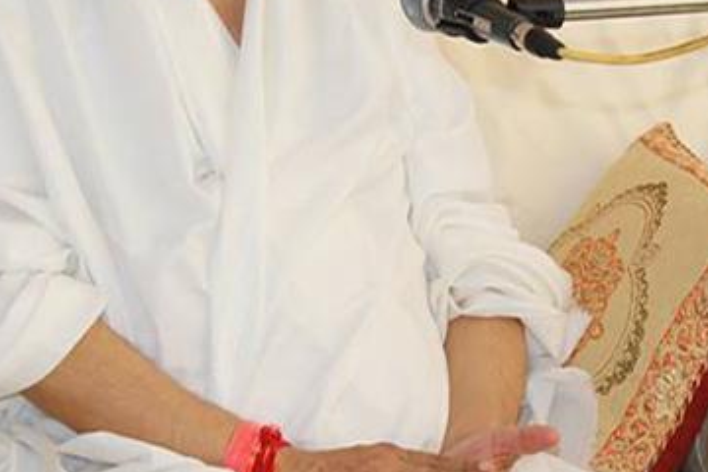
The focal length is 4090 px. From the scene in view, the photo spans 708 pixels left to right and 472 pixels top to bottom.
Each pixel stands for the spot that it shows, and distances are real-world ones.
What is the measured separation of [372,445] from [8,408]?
0.47 metres

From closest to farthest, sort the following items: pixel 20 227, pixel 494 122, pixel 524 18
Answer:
1. pixel 524 18
2. pixel 20 227
3. pixel 494 122

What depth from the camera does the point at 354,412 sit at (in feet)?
14.4

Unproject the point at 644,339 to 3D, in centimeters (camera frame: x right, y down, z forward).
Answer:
(32, 11, 457)

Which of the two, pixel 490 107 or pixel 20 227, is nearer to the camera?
pixel 20 227

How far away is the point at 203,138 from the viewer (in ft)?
14.7

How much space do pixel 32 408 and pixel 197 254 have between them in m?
0.25

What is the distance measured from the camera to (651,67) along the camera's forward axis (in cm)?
534

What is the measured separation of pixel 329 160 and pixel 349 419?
0.34m

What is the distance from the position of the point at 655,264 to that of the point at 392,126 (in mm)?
355

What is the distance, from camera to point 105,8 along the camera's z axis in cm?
451

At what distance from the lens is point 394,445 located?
4160mm

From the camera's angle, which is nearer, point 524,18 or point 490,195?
point 524,18

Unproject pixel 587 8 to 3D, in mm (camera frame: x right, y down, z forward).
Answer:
(168, -163, 2945)

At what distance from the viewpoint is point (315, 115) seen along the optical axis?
15.3 ft

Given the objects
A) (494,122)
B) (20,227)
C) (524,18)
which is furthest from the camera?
(494,122)

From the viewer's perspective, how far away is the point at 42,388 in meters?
4.26

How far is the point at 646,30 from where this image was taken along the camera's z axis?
5375 mm

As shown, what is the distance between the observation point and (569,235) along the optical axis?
4.97 meters

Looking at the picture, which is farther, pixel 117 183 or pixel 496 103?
pixel 496 103

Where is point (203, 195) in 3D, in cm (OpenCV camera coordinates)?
(-16, -4, 440)

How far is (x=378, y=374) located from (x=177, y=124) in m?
0.35

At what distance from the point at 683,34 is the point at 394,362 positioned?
106 cm
